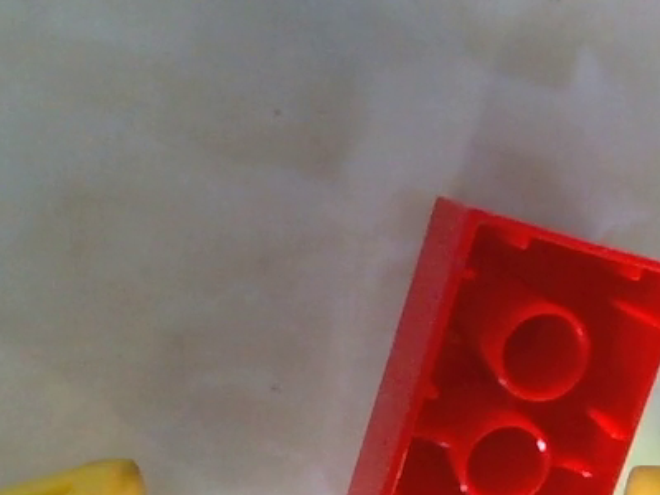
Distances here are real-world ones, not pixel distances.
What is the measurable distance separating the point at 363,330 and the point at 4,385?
0.06m

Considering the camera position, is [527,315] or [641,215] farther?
[641,215]

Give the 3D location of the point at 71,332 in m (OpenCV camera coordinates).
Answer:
(-0.039, 0.013, 0.100)

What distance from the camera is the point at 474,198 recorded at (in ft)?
0.33

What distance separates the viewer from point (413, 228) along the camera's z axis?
10.1 cm

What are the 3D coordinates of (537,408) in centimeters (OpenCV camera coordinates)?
(3.1, 2.4, 9.4)

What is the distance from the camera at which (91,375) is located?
0.10m

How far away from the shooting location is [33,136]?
9.5 centimetres

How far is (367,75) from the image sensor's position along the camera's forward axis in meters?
0.10

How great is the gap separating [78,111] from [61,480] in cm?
5.0

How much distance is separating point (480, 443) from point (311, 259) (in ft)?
0.12

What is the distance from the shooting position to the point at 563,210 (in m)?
0.10

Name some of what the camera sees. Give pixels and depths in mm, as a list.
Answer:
- upturned red brick (505, 419): 88 mm

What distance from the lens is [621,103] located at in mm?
100

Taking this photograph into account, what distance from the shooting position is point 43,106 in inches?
3.71
